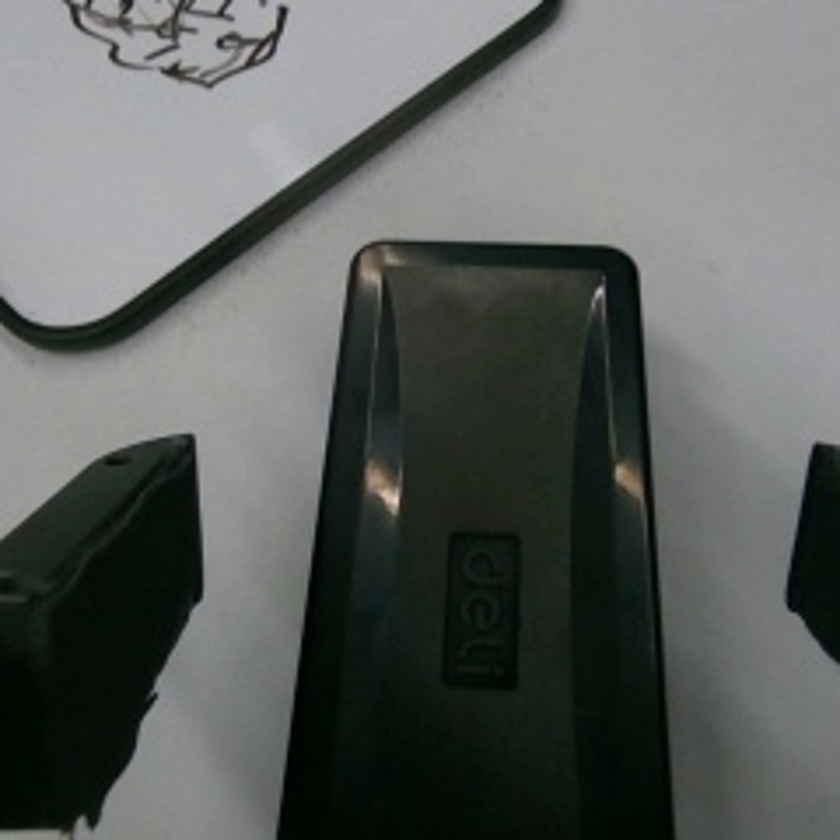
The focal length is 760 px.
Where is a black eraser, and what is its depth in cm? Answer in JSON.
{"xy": [484, 526], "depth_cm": 10.9}
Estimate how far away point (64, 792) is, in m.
0.066
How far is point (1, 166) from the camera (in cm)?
17.2
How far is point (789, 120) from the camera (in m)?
0.175
